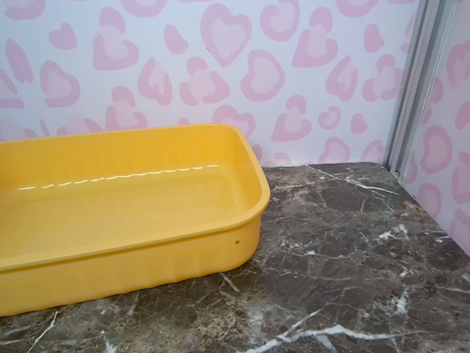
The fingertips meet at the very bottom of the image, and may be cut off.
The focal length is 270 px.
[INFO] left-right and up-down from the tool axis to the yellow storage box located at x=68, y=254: left 5.9 in / down 1.5 in
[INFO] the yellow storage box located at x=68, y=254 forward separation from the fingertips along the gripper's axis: 3.9 in
